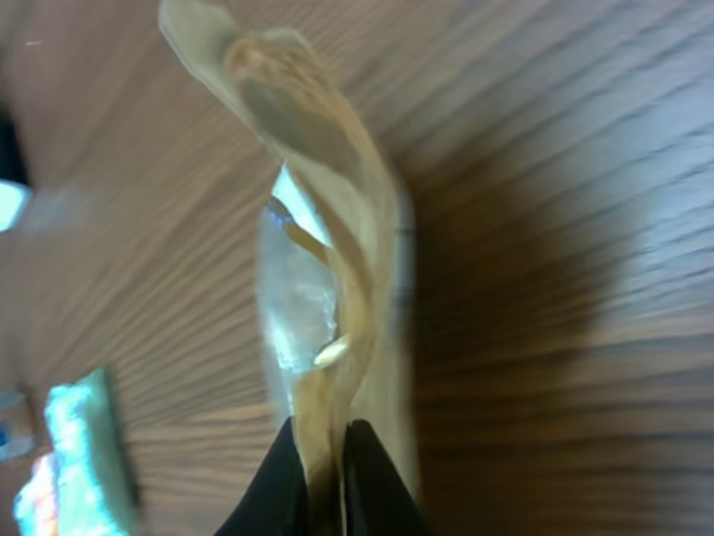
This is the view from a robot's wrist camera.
Estimate the camera's range to the surface at (476, 352). Use meters. Leave out the unit.
Answer:
0.171
please estimate depth for the surface at (192, 137)
Use meters. Leave out the unit.
Answer:
0.265
Distance of the surface at (507, 361) from the lens? Use meters. Leave out the unit.
Answer:
0.164
In terms of distance to the camera, which is greater: the surface at (136, 145) or the surface at (418, 301)?
Answer:
surface at (136, 145)
Out of the surface at (658, 419) and the surface at (45, 118), which is closer in?
Answer:
surface at (658, 419)
Estimate the real-world distance between the surface at (45, 118) and the surface at (658, 419). Use meters. Leave out the unit.
Answer:
0.464
How far is it from the surface at (507, 361) over to the surface at (476, 352)? Use meters. Leave out the unit.
Answer:
0.011
